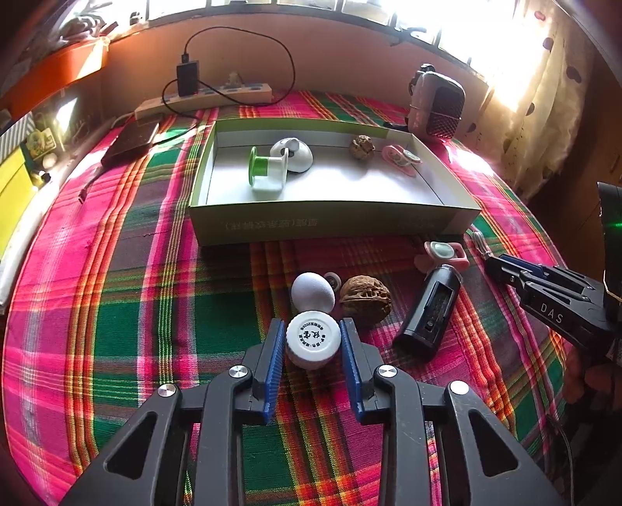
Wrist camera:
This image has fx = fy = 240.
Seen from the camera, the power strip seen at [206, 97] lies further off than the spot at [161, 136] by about 5.9 centimetres.
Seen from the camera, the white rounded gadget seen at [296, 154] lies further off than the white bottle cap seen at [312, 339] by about 9.6 centimetres.
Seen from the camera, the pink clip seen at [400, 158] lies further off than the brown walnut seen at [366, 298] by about 12.1 centimetres.
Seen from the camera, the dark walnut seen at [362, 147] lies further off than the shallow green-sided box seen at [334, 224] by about 6.8 centimetres.
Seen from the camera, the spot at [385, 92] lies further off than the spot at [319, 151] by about 22.9 centimetres.
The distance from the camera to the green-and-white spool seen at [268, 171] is 18.2 centimetres.
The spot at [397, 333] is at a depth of 12.9 centimetres.
